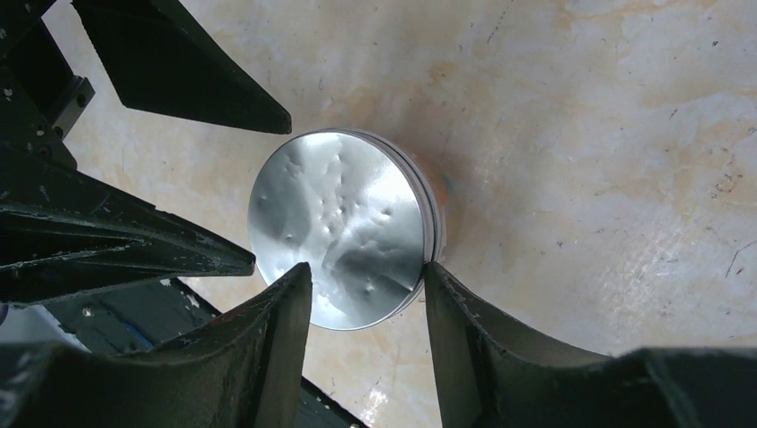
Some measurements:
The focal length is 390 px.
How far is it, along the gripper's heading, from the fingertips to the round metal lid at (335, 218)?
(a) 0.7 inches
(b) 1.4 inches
(a) 0.7 inches
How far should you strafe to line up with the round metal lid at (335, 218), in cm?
1.3 centimetres to the left.
